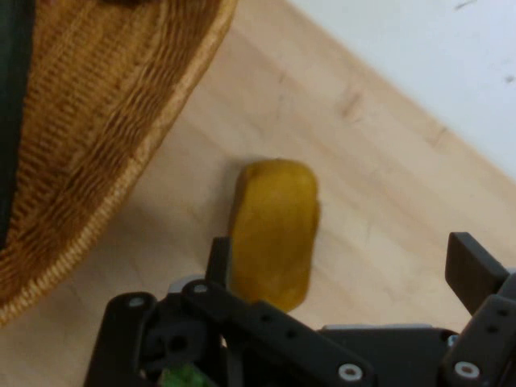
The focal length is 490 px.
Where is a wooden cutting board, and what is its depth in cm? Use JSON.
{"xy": [282, 93], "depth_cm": 34.6}
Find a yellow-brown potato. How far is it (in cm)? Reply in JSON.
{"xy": [275, 217], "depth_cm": 27.6}
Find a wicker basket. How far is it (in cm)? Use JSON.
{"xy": [117, 66], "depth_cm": 31.9}
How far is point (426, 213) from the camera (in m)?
0.343
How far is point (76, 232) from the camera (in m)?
0.241
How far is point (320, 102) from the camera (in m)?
0.349
